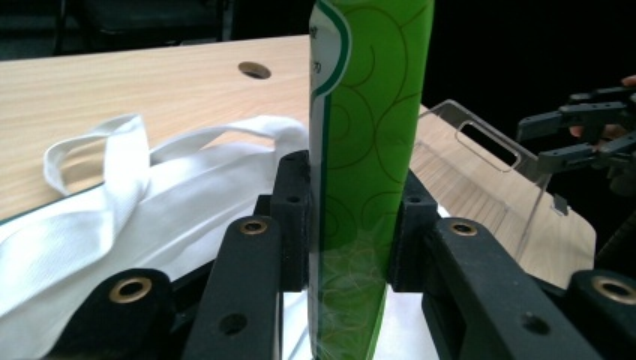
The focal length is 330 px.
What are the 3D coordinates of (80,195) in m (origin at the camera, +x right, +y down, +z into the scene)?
(-0.124, 0.008, 0.169)

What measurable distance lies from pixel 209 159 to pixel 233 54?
13.42 inches

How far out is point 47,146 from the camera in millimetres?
276

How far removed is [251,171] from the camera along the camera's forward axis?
8.50 inches

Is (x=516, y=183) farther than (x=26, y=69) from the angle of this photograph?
Yes

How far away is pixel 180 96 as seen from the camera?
38.3 centimetres

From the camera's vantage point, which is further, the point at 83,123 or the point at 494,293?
the point at 83,123

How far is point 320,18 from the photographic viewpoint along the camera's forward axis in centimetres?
6.5

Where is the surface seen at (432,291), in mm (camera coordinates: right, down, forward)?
(28, 27, 79)

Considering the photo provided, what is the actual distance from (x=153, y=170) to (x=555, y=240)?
493mm

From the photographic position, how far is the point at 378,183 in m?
0.078

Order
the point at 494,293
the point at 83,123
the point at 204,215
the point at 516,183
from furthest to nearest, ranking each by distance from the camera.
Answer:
1. the point at 516,183
2. the point at 83,123
3. the point at 204,215
4. the point at 494,293

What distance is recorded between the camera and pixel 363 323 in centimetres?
9.6

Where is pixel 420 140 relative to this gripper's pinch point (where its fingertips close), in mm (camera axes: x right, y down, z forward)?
(149, -64, 393)

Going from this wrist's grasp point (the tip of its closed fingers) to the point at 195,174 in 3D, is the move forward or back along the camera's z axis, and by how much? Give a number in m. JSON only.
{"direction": "forward", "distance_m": 0.086}

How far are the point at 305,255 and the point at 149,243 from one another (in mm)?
126

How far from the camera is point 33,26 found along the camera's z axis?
1.280 metres

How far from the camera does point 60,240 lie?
0.399ft

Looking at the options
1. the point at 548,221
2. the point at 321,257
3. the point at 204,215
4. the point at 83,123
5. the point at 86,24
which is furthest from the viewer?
the point at 86,24

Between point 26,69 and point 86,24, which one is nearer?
point 26,69

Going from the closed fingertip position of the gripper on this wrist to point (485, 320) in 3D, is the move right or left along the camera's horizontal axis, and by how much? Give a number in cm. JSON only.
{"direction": "right", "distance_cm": 1.8}

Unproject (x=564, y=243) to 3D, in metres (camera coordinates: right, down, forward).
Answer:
(0.335, 0.086, 0.439)

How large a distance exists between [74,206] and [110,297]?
0.429 feet

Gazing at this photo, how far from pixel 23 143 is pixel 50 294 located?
208 mm

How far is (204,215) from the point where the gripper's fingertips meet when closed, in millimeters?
121

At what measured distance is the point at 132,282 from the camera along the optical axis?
2.45 inches

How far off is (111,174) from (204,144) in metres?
0.060
